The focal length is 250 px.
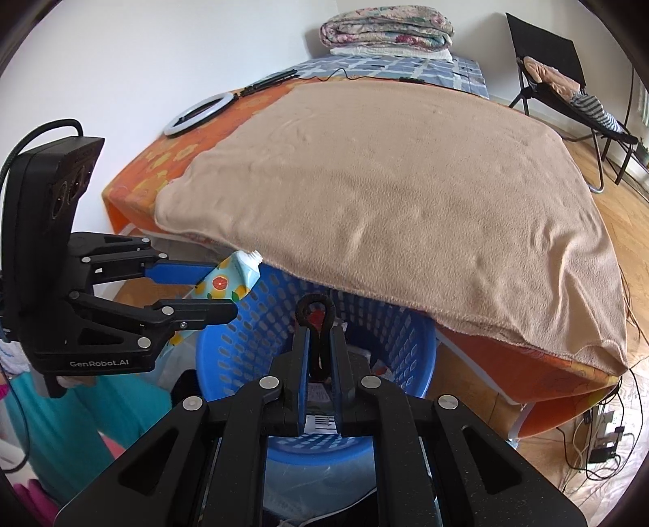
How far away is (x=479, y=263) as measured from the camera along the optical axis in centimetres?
18.4

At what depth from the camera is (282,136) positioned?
35.9 centimetres

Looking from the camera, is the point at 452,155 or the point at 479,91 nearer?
the point at 452,155

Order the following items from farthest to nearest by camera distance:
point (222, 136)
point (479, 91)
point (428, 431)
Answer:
point (479, 91), point (222, 136), point (428, 431)

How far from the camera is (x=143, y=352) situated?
0.09 meters

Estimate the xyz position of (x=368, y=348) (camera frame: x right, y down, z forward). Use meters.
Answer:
(0.084, 0.137, 0.413)

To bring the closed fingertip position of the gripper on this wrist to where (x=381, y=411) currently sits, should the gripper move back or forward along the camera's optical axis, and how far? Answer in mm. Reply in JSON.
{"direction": "back", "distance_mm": 66}

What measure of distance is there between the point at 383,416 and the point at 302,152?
328 mm

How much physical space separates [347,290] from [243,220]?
0.14m

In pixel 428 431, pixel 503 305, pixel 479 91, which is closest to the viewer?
pixel 428 431

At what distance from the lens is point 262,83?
625 millimetres

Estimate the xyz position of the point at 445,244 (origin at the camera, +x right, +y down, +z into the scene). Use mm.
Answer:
(111, -22, 199)

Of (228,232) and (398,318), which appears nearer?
(228,232)

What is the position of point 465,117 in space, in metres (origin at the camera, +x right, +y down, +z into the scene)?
(0.263, -0.275, 0.331)

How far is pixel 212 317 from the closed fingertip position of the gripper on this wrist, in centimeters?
7.0

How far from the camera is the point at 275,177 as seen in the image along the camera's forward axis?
0.29 meters

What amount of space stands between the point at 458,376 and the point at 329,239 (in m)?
0.39

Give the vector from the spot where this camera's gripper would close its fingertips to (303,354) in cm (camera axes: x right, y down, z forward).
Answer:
(-0.8, -0.3, -3.5)

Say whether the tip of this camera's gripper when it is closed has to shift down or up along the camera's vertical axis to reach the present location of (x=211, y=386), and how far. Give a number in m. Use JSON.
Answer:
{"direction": "down", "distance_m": 0.085}

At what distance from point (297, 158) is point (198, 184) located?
0.16 m

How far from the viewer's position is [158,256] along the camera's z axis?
15.8 centimetres

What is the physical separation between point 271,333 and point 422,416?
349 mm

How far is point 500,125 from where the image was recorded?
0.31 metres

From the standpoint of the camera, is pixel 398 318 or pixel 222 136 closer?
pixel 398 318

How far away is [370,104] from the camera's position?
0.39 metres

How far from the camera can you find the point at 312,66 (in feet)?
2.79

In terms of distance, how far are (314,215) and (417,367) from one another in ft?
0.60
